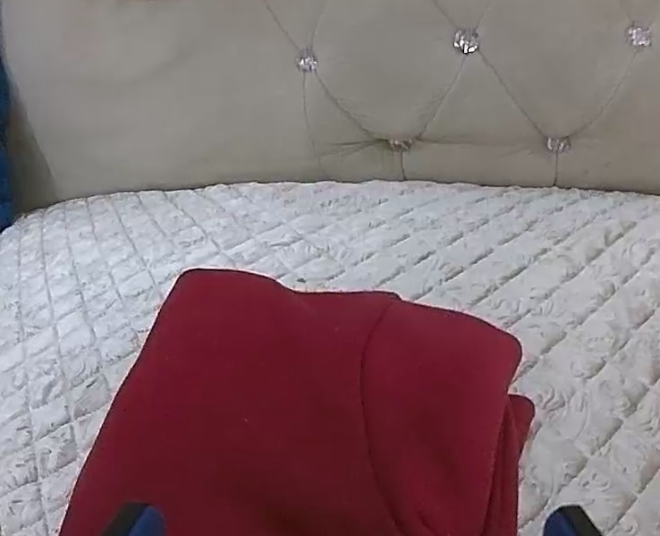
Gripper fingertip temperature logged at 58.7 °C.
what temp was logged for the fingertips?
58.7 °C

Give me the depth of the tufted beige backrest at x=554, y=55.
around 44.4 centimetres

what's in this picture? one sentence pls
A folded dark red garment lies on a white quilted bed in front of a beige tufted headboard, with two gripper tips at the bottom edge.

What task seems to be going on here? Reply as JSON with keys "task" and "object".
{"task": "folding or handling clothing", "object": "dark red garment"}

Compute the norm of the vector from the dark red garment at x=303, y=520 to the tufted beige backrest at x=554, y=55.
around 44.6 centimetres

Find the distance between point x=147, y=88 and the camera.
around 60.1 centimetres

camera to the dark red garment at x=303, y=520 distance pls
around 17.4 centimetres

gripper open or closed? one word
Open

